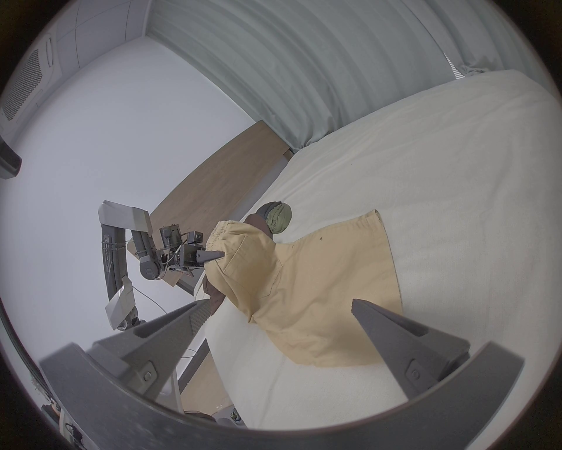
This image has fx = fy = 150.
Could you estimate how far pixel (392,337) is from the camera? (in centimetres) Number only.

5.1

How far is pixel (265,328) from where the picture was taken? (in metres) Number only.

0.271

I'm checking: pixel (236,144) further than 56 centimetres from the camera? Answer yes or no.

yes

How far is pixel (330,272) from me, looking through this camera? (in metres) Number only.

0.277

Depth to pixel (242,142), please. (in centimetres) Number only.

114.2

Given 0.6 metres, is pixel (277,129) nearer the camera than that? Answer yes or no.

no

